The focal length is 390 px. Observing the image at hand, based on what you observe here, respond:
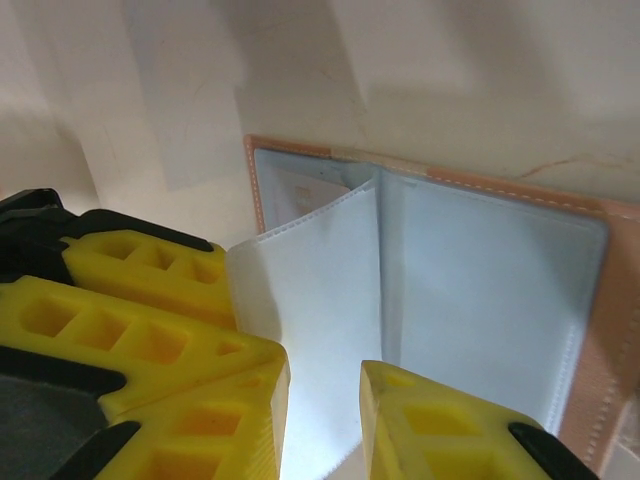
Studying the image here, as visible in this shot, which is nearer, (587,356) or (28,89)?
(587,356)

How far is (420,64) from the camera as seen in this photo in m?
0.11

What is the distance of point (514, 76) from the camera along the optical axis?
89mm

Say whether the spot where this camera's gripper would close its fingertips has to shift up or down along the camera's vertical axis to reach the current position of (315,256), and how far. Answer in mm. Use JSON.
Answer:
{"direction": "up", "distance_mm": 29}

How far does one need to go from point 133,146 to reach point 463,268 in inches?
13.66

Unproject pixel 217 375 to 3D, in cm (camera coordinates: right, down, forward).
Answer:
(-2.0, 2.8, 8.0)

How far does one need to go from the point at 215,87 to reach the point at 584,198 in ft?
0.57

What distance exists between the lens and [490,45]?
0.09 meters

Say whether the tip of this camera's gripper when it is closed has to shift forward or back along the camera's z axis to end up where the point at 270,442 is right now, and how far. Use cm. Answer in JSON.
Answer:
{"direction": "back", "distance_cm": 2.3}

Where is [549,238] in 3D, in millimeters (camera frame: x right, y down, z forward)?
(53, 0, 89)

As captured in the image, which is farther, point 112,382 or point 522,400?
point 522,400

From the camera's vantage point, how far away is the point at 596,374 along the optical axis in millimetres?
91

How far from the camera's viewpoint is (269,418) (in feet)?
0.22

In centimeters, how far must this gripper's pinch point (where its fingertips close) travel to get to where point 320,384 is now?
3.2

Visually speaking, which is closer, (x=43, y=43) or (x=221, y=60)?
(x=221, y=60)

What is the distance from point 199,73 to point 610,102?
19.1 cm

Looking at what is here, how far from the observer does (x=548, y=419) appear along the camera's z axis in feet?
0.34

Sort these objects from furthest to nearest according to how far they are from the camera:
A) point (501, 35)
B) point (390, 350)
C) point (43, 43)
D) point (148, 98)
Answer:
point (43, 43) → point (148, 98) → point (390, 350) → point (501, 35)

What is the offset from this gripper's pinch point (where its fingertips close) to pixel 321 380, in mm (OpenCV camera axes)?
(0, 11, 30)

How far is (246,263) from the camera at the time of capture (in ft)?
0.31

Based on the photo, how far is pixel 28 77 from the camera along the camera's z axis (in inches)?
21.96

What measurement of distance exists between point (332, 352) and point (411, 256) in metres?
0.04

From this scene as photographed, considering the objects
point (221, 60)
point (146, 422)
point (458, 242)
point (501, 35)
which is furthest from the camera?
point (221, 60)

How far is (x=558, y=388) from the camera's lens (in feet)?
0.32

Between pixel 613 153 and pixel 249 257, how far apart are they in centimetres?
8.0

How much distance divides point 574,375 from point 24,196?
177mm

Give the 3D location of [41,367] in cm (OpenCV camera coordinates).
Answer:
(-5.0, 2.3, 7.1)
